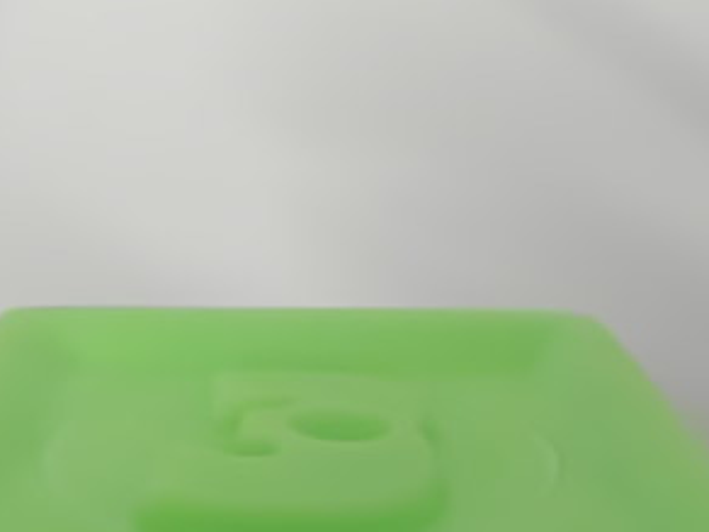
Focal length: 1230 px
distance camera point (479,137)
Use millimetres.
I'd say 275 millimetres.
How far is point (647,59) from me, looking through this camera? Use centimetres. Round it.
Point (647,59) sits about 27 centimetres away.
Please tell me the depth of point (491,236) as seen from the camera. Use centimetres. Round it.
Roughly 28 centimetres from the viewpoint.
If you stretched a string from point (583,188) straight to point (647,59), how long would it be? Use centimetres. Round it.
They're about 3 centimetres apart.
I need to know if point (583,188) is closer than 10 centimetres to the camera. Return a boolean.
false
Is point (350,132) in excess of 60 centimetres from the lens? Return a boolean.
false
